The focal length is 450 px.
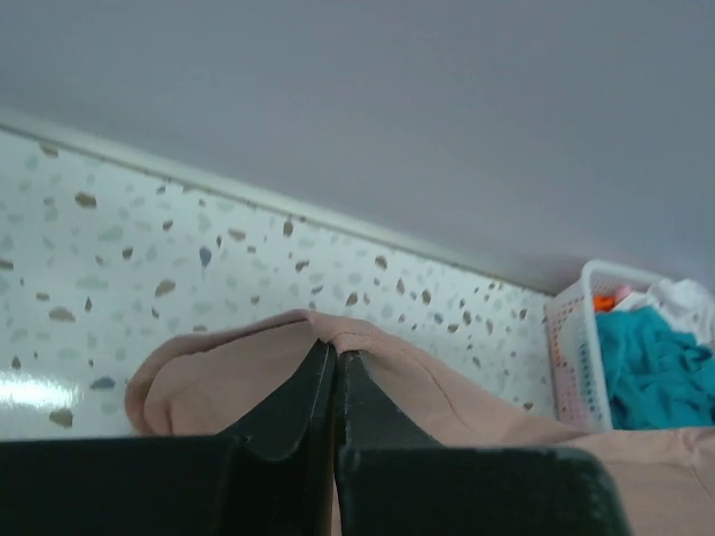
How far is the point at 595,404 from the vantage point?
556 mm

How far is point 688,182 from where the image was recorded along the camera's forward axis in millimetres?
457

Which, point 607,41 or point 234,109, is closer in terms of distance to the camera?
point 607,41

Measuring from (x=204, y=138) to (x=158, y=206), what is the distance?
8.7cm

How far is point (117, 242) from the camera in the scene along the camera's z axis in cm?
44.1

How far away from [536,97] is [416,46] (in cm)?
11.4

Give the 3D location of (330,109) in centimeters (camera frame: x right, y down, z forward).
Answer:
(-2.4, -14.5, 40.8)

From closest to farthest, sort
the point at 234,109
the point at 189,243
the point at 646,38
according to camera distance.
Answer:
the point at 646,38
the point at 234,109
the point at 189,243

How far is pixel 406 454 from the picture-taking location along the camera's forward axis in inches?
1.29

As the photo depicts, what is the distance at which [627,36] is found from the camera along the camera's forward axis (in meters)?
0.310

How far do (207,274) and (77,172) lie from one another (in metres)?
0.160

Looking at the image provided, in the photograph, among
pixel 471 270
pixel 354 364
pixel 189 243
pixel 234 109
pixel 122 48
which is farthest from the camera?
pixel 471 270

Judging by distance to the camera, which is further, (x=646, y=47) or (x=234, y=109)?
(x=234, y=109)

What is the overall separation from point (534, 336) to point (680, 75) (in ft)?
1.360

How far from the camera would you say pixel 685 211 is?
50.5cm

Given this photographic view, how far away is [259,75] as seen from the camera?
37.8 centimetres

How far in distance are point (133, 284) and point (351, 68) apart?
28.8 cm

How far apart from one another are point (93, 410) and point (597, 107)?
50.8cm

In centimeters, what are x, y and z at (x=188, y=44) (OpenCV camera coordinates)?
(-13.4, -17.8, 35.5)

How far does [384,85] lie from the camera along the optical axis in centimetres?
37.6

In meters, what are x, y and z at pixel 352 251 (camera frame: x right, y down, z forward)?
(-0.006, -0.021, 0.563)

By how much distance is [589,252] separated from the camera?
62.3 centimetres

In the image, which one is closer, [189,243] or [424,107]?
[424,107]
